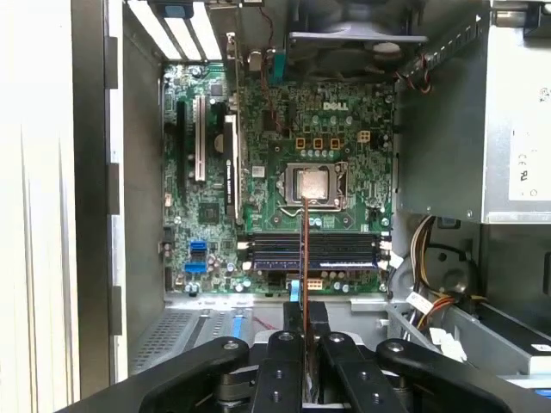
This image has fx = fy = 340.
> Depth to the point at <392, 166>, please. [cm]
Its depth is about 36.8cm.
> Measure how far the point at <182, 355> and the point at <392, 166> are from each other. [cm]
32.1cm or so.
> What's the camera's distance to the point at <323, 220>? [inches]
I'd say 14.5in.
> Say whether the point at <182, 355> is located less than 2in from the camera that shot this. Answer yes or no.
No.
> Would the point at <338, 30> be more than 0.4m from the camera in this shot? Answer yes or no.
No.
